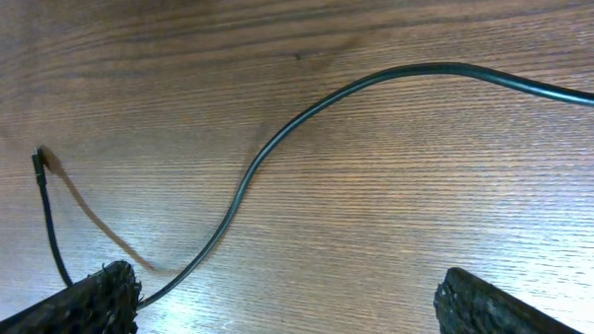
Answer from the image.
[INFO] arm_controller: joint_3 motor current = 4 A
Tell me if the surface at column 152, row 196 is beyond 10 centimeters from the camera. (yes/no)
yes
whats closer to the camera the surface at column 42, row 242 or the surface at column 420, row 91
the surface at column 420, row 91
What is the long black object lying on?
It is lying on a wooden surface.
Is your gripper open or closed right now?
It is open.
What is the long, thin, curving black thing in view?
A black cable.
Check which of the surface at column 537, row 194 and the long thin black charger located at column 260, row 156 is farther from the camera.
the long thin black charger located at column 260, row 156
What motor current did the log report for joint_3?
The log reported a motor current of 4 A for joint_3.
